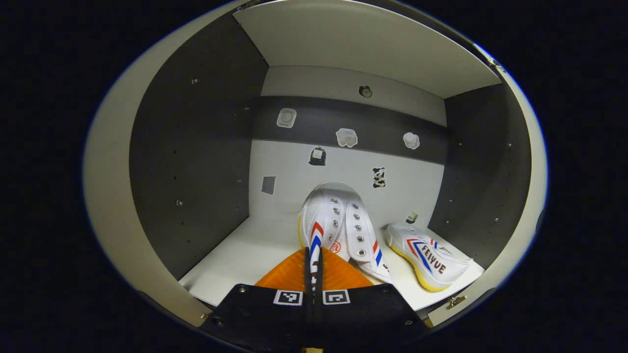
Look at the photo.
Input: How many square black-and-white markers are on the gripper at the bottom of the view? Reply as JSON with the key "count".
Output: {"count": 2}
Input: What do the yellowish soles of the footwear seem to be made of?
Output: They seem to be made of rubber.
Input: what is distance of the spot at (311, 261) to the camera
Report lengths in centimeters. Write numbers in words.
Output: Eleven centimetres
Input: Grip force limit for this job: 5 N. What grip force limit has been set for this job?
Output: 5 N
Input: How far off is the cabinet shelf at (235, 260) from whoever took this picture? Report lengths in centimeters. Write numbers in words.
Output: Nineteen centimetres
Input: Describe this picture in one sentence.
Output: A fisheye view from a gripper shows a pair of white sneakers with red and blue stripes inside a box-like compartment with dark side walls and stickers on the back.
